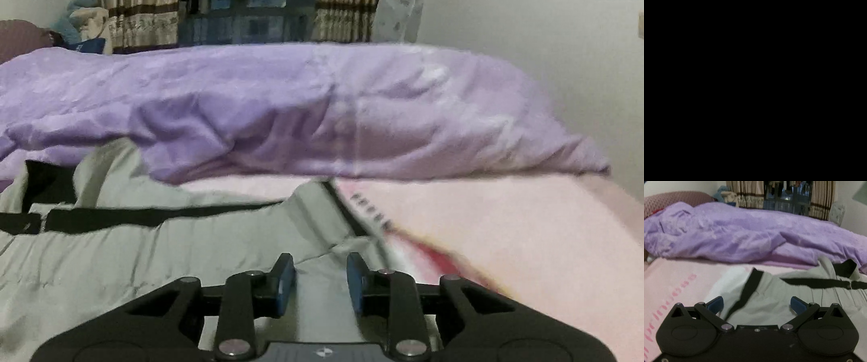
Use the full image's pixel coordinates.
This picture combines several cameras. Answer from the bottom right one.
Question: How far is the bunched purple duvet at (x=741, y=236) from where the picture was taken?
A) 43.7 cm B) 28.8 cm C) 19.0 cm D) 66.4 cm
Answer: B

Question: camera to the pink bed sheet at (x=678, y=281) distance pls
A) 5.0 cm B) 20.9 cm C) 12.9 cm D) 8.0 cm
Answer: B

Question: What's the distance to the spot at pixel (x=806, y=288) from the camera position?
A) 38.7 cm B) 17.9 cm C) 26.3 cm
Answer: B

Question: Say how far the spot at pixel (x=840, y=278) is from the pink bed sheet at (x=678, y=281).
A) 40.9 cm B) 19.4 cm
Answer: A

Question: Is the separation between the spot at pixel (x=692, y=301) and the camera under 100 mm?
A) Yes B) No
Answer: B

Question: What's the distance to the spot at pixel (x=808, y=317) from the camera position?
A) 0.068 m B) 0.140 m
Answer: A

